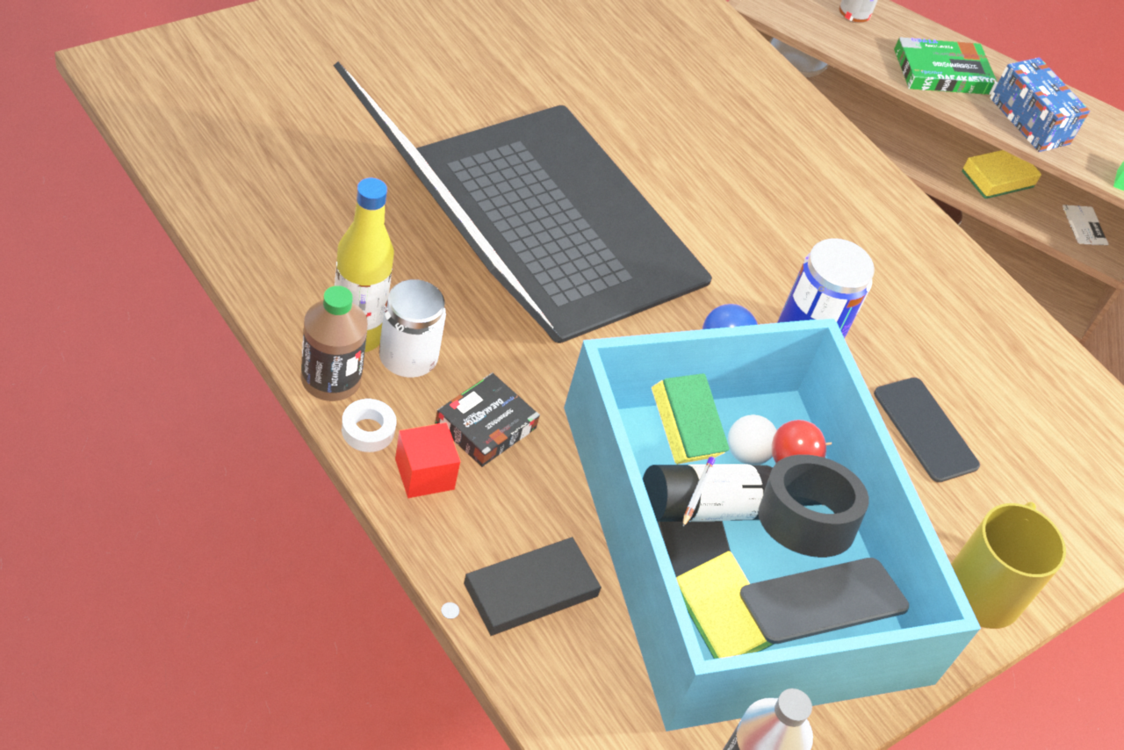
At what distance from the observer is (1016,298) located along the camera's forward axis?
74.98 inches

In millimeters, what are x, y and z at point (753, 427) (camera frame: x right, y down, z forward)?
(212, 58, 1613)

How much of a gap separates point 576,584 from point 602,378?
0.711 ft

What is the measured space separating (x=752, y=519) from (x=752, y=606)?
0.144m

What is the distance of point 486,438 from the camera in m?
1.579

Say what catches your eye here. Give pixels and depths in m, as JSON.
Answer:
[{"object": "phone", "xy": [926, 429], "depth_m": 1.723}]

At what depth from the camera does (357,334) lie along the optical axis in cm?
154.4

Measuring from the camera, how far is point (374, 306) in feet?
5.252

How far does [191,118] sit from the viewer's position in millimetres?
1844

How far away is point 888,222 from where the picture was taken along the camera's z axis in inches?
76.88

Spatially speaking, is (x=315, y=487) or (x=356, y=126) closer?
(x=356, y=126)

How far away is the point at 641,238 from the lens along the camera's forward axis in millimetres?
1834

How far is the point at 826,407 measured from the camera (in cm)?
166.5

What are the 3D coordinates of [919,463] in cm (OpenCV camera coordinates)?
(41.7, 10.3, 170.0)

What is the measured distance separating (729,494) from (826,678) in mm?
219

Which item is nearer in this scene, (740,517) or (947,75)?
(740,517)

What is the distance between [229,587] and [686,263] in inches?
38.62

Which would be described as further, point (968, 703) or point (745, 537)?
point (968, 703)
